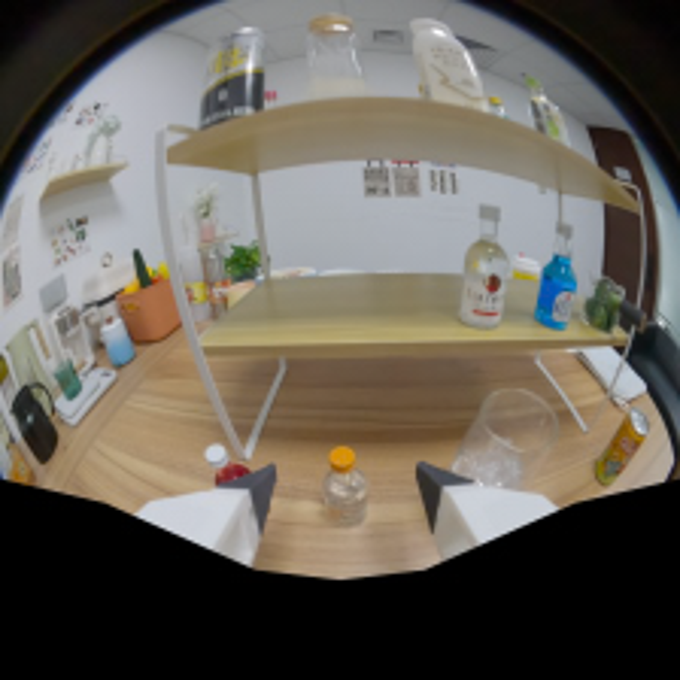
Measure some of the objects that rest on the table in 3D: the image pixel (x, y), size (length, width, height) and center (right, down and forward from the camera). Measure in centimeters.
- clear bottle with orange cap: [344, 490], [3.3, 2.6, 9.7], [0.4, 12.8, 18.8] cm

